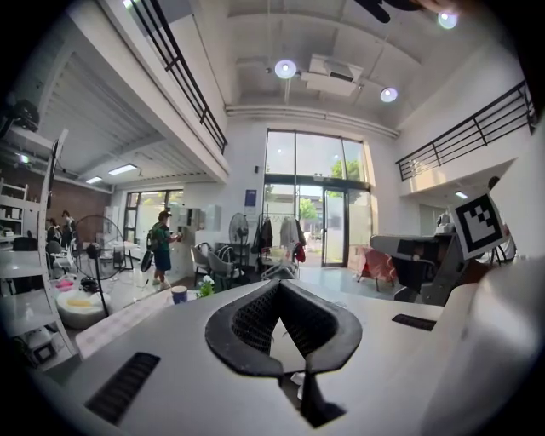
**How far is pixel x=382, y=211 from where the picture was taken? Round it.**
351 cm

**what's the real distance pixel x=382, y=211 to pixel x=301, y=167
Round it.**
306 cm

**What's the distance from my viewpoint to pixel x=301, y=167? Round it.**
386 cm

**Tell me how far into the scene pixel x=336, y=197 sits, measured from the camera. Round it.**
388 cm

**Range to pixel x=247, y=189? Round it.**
352 cm

